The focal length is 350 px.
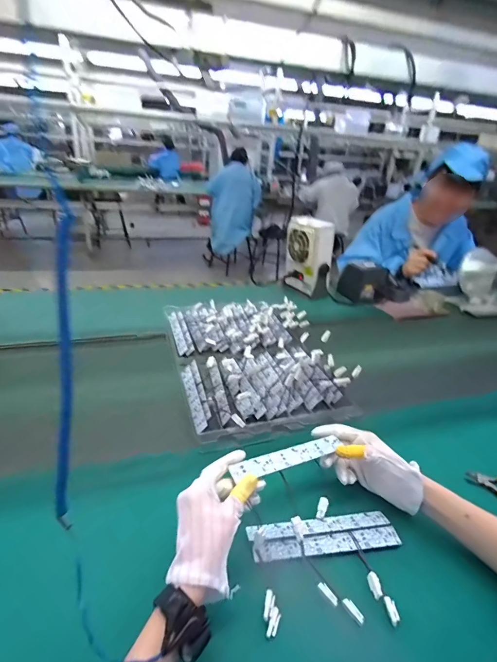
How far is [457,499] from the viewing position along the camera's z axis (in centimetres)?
44.7

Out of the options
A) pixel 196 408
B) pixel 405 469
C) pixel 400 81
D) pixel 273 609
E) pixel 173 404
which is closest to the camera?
pixel 273 609

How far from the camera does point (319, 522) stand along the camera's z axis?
1.513ft

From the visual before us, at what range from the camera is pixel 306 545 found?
43.4cm

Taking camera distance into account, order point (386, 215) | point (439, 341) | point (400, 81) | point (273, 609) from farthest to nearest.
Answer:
1. point (386, 215)
2. point (439, 341)
3. point (400, 81)
4. point (273, 609)

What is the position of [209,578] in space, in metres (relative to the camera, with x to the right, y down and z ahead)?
(-0.036, 0.233, 0.327)

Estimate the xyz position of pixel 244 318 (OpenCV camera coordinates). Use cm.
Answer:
(-1.1, -3.4, 96.4)

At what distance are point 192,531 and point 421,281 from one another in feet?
4.512

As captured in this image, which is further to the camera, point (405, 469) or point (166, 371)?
point (166, 371)

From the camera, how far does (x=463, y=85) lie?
79.2 cm

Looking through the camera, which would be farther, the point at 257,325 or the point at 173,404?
the point at 257,325

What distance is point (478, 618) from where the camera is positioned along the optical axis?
41.3 cm

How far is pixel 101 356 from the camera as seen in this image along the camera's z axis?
77.7cm

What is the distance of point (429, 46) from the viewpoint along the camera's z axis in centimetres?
70.0

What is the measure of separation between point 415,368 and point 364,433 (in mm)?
694

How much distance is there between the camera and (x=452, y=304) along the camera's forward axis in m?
1.211

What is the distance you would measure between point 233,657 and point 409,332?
967 mm

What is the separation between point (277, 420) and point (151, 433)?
0.247 metres

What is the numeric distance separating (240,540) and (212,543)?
101 millimetres

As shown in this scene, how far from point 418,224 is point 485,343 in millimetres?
547

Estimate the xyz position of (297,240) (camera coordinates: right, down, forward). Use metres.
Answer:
(0.164, -0.303, 1.165)

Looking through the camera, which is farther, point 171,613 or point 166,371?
point 166,371

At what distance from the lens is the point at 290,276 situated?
1.254 m
